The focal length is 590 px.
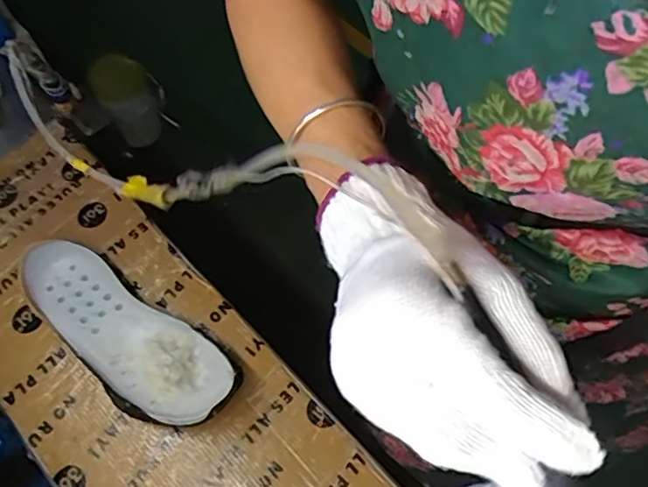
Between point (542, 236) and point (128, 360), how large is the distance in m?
0.422

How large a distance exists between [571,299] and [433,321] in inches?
6.62

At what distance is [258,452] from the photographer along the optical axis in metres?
0.563

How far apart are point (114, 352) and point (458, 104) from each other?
0.460 m

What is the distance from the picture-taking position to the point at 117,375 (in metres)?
0.578

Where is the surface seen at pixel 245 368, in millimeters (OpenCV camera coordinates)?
(-80, 126, 601)

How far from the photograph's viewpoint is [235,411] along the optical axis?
22.80 inches

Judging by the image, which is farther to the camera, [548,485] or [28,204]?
[28,204]

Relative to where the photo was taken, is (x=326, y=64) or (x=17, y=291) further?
(x=17, y=291)

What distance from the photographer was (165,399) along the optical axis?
0.562 meters

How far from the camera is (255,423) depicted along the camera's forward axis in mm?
574

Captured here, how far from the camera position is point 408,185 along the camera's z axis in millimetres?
286

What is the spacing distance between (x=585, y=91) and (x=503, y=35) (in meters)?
0.035

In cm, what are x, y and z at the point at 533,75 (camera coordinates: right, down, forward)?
(7.5, -6.0, 21.2)

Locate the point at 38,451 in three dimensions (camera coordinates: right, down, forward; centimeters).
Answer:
(-27.0, 19.6, 56.0)

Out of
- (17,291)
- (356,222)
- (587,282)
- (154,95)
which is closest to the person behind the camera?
(356,222)

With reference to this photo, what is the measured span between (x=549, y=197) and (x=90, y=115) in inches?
27.02

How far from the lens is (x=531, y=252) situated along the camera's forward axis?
1.100 ft

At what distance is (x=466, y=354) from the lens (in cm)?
20.9

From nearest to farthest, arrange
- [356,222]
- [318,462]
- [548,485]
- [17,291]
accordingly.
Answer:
1. [548,485]
2. [356,222]
3. [318,462]
4. [17,291]

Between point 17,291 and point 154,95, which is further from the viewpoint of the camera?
point 154,95

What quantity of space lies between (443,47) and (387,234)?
0.080 m

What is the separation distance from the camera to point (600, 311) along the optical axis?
13.69 inches
